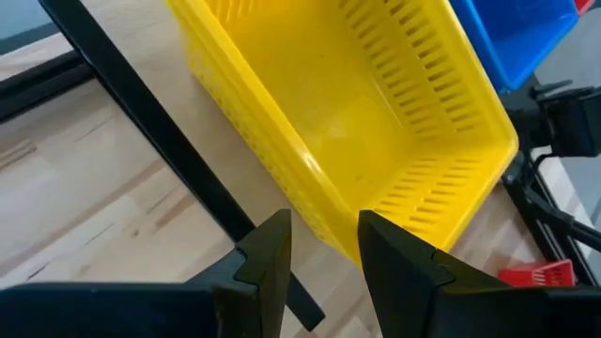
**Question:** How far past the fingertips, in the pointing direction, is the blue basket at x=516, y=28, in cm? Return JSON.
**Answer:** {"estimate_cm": 17.9}

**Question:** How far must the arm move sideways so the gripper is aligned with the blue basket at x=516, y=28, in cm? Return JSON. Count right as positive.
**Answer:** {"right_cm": 16.7}

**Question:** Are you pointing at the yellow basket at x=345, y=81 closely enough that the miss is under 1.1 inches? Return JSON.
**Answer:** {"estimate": false}

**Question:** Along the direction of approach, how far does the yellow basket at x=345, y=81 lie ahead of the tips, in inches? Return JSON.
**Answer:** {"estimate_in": 4.3}

